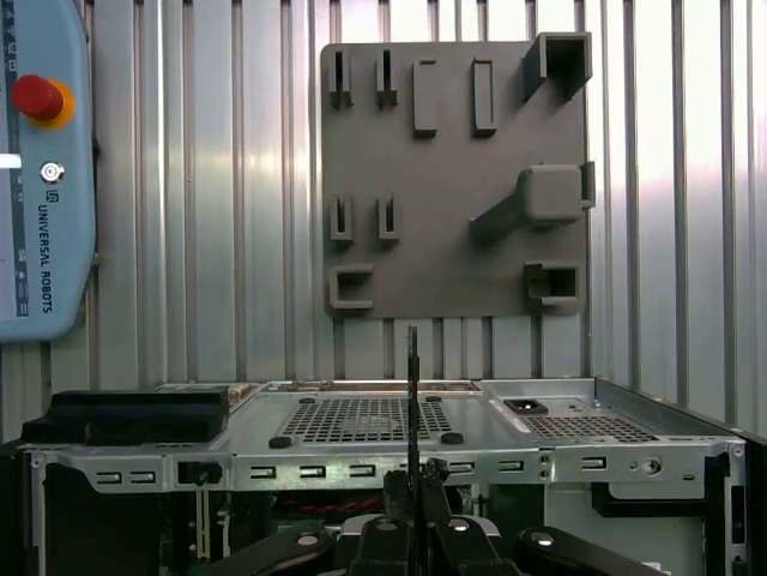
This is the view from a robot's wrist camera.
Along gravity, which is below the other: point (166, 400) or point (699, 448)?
point (166, 400)
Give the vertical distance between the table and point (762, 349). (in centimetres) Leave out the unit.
0.0
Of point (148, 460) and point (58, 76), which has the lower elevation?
point (58, 76)
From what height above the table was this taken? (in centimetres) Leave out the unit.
37.7
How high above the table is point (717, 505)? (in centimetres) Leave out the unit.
16.2
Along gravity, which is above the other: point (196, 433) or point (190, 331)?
point (196, 433)
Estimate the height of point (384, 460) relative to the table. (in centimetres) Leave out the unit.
16.8
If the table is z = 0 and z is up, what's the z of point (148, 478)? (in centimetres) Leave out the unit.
16.7
